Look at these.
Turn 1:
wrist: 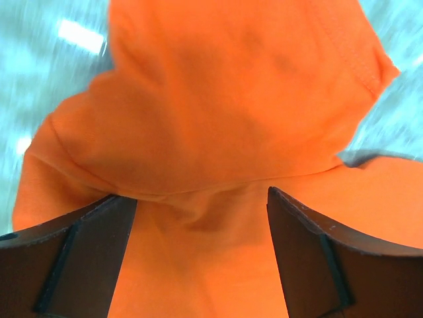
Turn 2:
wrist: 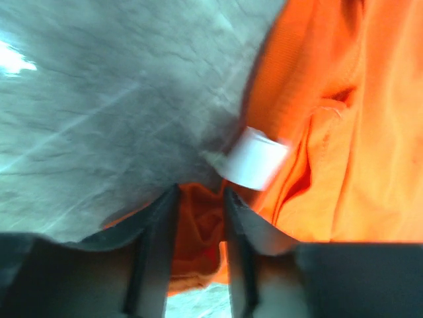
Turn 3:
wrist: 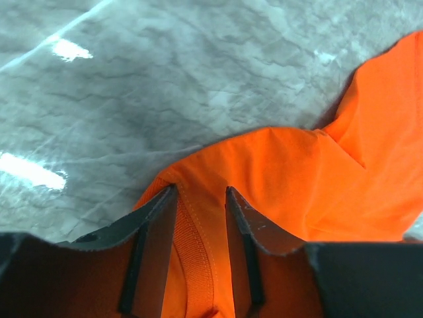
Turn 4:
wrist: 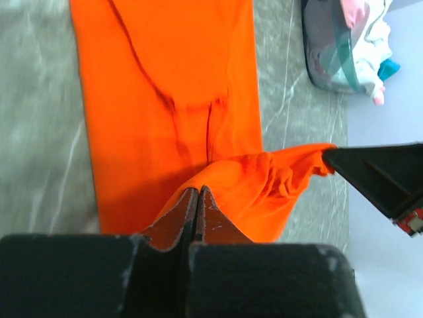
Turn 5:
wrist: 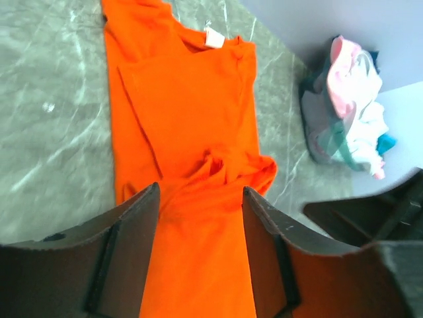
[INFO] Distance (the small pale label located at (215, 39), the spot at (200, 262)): 260 mm
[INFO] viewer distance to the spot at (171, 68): 275 mm
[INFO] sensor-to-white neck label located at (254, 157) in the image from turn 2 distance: 140 mm
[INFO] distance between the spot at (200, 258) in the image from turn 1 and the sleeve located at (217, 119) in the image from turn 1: 95 mm
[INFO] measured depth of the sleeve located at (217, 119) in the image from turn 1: 150 mm
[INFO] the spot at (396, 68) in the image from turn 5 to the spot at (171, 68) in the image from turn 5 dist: 629 mm
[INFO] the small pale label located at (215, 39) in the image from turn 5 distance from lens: 318 mm
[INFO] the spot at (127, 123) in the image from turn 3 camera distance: 134 mm
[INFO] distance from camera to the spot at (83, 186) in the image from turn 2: 127 mm
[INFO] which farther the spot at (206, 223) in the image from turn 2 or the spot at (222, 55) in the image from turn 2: The spot at (206, 223) in the image from turn 2
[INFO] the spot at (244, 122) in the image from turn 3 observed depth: 158 mm
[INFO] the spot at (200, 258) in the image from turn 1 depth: 176 mm
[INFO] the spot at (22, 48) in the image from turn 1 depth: 115 mm
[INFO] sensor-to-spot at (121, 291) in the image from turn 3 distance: 65 mm
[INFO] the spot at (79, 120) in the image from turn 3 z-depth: 126 mm
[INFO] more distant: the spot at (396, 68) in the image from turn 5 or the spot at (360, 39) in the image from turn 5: The spot at (396, 68) in the image from turn 5
